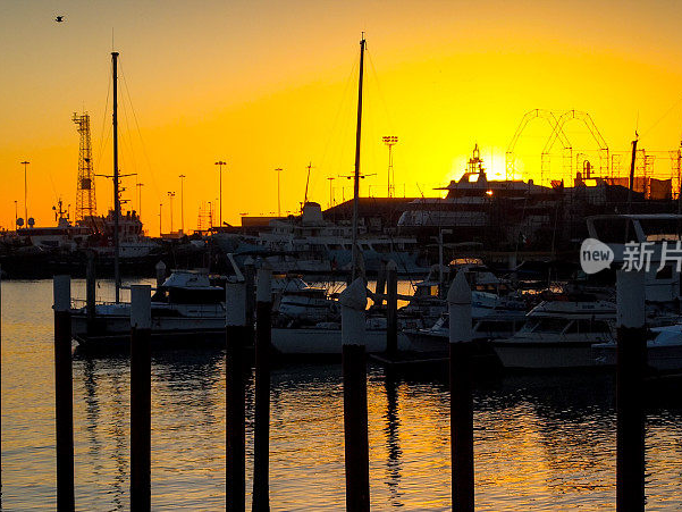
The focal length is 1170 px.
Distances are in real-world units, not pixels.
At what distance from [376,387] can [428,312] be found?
8.83 meters

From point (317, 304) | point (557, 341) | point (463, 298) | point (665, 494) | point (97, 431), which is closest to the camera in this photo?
point (463, 298)

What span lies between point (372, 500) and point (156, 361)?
24.7m

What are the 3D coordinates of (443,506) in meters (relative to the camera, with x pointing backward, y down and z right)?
(-20.89, 4.48, 1.83)

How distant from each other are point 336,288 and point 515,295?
2050cm

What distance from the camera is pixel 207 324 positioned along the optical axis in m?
49.7

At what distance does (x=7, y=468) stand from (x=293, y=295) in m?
27.1

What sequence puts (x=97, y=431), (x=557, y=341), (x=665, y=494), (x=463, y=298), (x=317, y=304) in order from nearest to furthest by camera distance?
(x=463, y=298), (x=665, y=494), (x=97, y=431), (x=557, y=341), (x=317, y=304)

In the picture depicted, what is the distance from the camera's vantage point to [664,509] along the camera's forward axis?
20564 mm

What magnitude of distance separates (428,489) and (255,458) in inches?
225

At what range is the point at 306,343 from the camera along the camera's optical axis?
42.6m

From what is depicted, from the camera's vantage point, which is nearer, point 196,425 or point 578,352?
point 196,425

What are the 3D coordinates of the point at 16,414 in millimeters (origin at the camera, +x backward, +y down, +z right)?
(-32153, 4323, -8824)

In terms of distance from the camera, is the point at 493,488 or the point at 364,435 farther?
the point at 493,488

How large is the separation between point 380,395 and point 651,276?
13798mm

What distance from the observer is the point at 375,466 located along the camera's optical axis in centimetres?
2480

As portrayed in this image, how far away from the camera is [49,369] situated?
43233 millimetres

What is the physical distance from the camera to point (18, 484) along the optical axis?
75.2ft

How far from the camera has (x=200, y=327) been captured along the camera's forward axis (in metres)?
49.6

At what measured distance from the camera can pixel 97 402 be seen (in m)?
34.4

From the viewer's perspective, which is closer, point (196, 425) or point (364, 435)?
point (364, 435)

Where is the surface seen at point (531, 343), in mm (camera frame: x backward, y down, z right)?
(-37606, 2820, 6149)

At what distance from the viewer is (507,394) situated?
114ft
